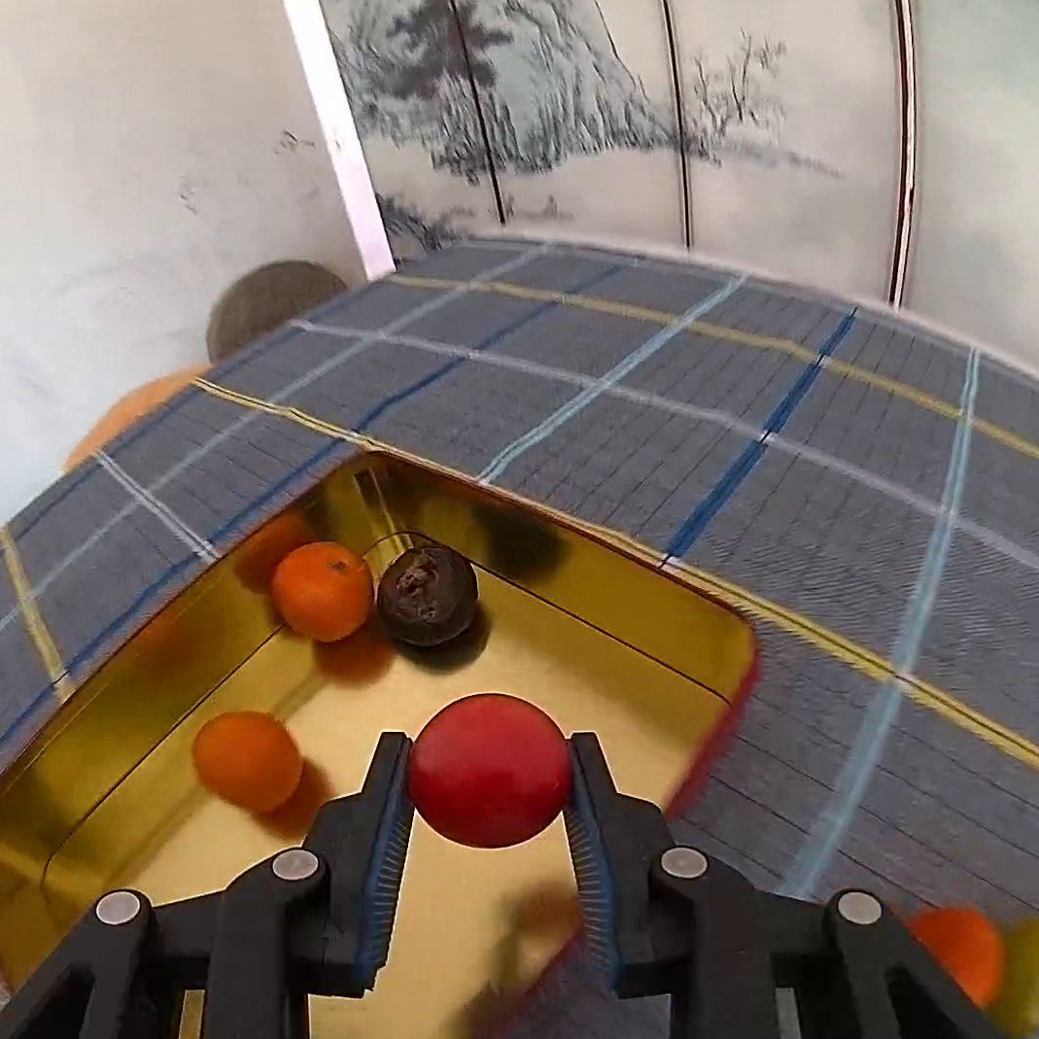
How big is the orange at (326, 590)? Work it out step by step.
Actual size ≈ 3.8 cm
Endpoints: (280, 613), (369, 569)
Apparent size = √((369 - 280)² + (613 - 569)²) = 99 px
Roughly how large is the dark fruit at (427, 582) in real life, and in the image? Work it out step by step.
Actual size ≈ 3.7 cm
Endpoints: (427, 545), (427, 646)
Apparent size = 646 - 545 = 101 px
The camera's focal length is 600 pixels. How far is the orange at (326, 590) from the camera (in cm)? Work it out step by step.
Distance from the camera = focal length × actual size / apparent size = 600 × 3.8 / 99 = 23.0 cm
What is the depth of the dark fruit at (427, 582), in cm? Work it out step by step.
Distance from the camera = focal length × actual size / apparent size = 600 × 3.7 / 101 = 22.0 cm
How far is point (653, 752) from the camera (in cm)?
18.4
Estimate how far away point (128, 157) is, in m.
0.969
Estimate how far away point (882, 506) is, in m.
0.233
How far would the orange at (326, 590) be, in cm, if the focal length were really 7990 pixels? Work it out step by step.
Distance from the camera = focal length × actual size / apparent size = 7990 × 3.8 / 99 = 306.7 cm
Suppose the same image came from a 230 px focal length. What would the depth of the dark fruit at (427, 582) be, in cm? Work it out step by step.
Distance from the camera = focal length × actual size / apparent size = 230 × 3.7 / 101 = 8.4 cm
